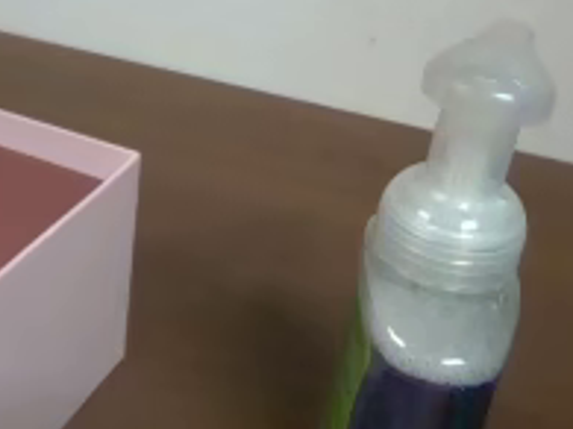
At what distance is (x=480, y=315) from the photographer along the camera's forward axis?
25.5 centimetres

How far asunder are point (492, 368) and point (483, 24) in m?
0.373

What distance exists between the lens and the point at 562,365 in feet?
1.402

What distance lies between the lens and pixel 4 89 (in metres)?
0.586

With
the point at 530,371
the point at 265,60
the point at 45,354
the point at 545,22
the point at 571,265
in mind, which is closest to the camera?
the point at 45,354

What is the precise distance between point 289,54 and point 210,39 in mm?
55

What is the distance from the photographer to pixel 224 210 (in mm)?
501

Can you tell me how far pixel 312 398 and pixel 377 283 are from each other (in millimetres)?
130

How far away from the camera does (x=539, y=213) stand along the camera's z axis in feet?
1.817

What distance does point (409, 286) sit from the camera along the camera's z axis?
257 mm

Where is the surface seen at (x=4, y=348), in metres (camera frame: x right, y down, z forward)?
(-0.082, 0.039, 0.279)

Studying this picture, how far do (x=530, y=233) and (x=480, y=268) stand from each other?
294 millimetres

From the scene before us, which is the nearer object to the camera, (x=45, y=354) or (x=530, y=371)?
(x=45, y=354)

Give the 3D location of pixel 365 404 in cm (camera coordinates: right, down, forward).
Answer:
(2.2, 5.3, 26.9)

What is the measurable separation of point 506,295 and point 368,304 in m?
0.038

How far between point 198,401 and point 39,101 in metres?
0.279

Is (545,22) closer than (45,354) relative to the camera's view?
No

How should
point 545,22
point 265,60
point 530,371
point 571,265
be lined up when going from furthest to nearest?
point 265,60, point 545,22, point 571,265, point 530,371

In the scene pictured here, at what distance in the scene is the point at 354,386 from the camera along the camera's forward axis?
0.905 feet

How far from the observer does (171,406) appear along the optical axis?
1.199 feet

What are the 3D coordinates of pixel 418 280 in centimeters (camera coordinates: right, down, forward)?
(3.5, 1.7, 25.4)

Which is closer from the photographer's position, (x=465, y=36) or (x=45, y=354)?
(x=45, y=354)

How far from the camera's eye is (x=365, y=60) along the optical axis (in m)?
0.617
